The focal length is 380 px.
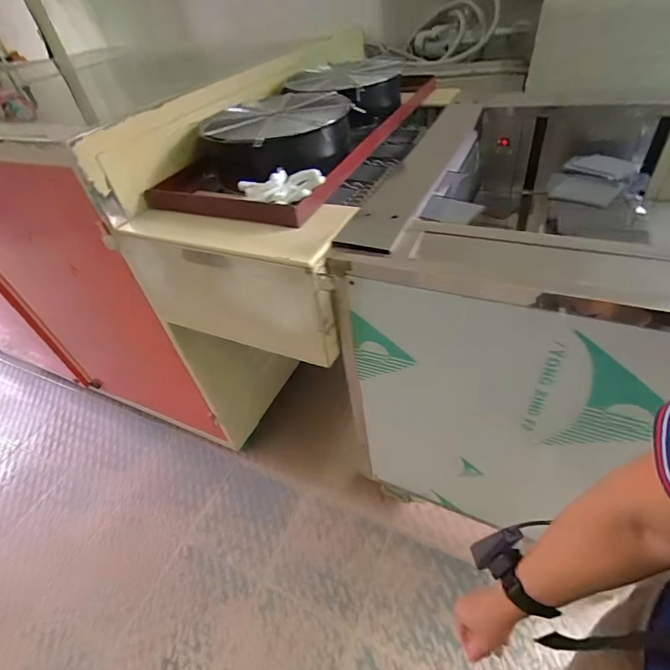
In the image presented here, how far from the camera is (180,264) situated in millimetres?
721

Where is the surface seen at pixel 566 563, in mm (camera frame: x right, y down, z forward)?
(231, 228, 382)

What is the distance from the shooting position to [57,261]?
4.106ft

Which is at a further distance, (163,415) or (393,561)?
(163,415)

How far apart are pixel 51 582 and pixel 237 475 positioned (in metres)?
0.636

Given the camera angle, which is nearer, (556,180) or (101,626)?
(556,180)

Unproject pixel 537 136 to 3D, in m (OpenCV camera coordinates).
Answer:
(0.566, -0.553, 1.069)

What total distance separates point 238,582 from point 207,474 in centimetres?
37.7

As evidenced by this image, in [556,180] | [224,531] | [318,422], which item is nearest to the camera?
[556,180]

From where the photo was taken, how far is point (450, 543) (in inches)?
45.34

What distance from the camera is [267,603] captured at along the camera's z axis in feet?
3.621

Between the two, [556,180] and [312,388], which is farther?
[312,388]

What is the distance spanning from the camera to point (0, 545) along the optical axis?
51.77 inches

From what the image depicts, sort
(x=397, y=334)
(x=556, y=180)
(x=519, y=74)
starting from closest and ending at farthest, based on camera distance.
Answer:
(x=397, y=334) → (x=556, y=180) → (x=519, y=74)

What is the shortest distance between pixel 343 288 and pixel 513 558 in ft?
1.450

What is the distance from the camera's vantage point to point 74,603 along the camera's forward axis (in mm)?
1163

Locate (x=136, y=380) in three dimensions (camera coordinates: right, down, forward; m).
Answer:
(-0.779, 0.179, 1.504)

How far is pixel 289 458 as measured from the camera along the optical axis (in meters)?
1.453

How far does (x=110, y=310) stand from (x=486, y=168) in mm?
1371

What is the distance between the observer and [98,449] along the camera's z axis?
1464 mm

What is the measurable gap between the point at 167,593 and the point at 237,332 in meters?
0.889

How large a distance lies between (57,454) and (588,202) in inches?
77.34

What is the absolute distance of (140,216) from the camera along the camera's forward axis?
77.0 cm
